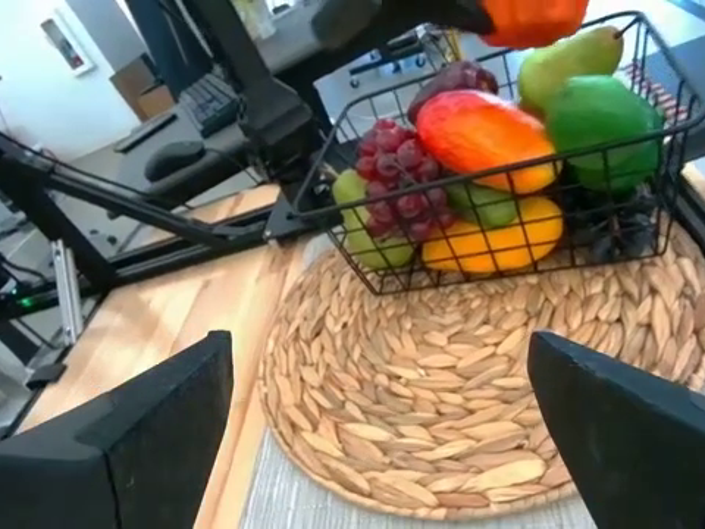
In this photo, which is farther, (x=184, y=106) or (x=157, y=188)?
(x=184, y=106)

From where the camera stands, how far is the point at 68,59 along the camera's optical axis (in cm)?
462.4

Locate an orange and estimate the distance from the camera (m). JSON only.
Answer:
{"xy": [494, 232], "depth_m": 0.368}

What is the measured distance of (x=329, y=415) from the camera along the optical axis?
375 millimetres

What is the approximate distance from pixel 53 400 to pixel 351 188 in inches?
18.28

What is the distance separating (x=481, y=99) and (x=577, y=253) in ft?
0.519

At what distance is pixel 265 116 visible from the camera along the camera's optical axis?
0.524 metres

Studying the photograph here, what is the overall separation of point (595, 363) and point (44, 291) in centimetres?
90.5

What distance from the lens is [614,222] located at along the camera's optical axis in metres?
0.360

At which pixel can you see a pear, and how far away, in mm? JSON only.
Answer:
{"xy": [577, 60], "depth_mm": 369}

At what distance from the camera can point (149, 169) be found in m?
0.846

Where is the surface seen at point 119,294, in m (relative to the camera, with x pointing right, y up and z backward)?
(-0.355, -0.046, -0.718)

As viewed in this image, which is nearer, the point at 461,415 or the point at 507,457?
the point at 507,457

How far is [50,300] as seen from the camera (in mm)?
785

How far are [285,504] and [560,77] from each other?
390 millimetres

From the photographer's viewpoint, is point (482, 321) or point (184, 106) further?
point (184, 106)

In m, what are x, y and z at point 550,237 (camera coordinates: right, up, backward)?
(0.153, 0.021, -0.371)

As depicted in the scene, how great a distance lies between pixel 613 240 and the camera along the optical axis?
1.196 feet

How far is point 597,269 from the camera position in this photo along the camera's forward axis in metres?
0.378
